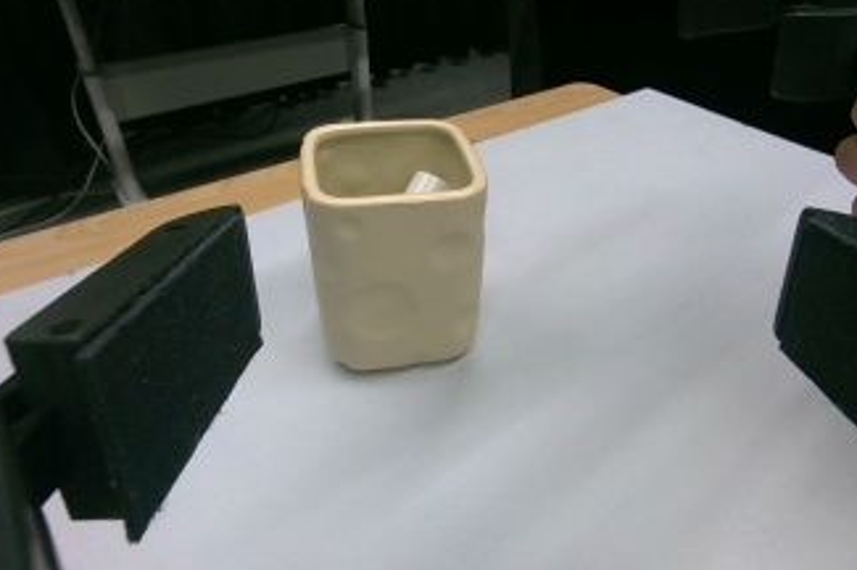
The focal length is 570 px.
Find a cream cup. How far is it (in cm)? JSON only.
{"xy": [394, 244], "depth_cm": 25.4}
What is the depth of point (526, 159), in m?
0.524
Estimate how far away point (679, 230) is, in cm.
43.0
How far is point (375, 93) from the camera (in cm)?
242.4
